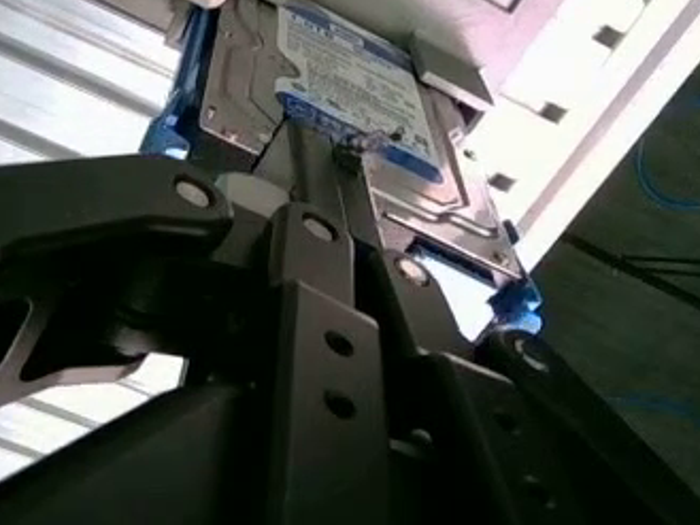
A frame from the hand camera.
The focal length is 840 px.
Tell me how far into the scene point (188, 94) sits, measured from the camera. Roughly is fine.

Roughly 22 cm.

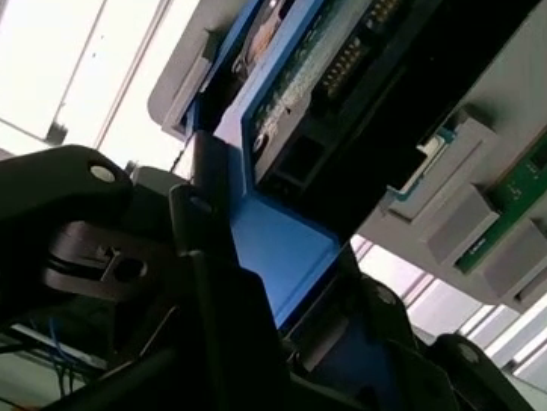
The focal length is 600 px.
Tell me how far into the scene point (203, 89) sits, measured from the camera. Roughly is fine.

Roughly 24 cm.

